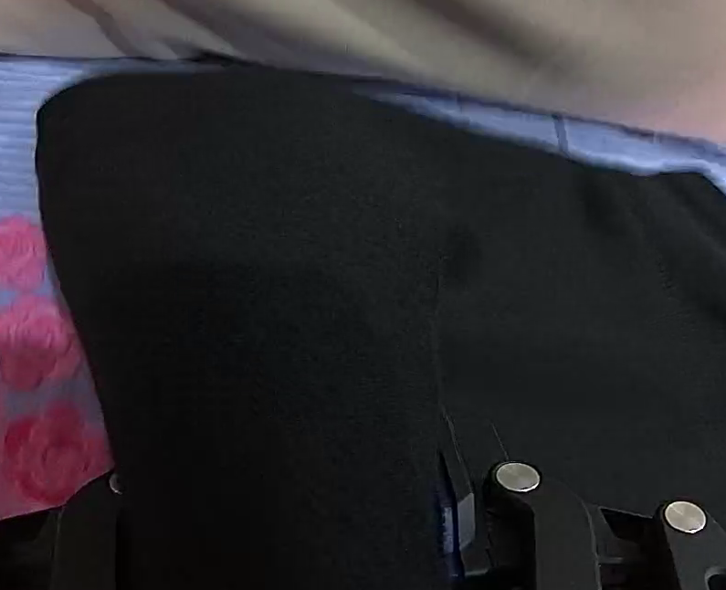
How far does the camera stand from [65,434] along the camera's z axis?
13.3 cm

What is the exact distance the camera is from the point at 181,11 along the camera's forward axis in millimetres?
195

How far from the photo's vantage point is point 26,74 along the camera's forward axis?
200 millimetres

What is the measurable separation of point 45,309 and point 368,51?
0.168 meters

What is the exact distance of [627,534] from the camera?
0.259 feet

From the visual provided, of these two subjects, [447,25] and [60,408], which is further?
[447,25]

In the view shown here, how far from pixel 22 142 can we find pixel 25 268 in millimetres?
61

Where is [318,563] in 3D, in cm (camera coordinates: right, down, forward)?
(-0.5, 3.6, 7.0)

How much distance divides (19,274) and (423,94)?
0.666ft

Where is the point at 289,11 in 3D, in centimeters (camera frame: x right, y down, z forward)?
(-2.8, -11.0, 19.9)

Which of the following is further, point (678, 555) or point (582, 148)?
point (582, 148)

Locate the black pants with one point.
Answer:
(287,311)

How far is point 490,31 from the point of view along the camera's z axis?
0.215 metres

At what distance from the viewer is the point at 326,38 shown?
0.219m

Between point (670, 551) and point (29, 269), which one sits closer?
point (670, 551)

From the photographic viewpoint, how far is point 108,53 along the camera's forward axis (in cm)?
21.4

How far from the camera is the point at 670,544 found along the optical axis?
6.6 centimetres

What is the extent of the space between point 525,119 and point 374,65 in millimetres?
103
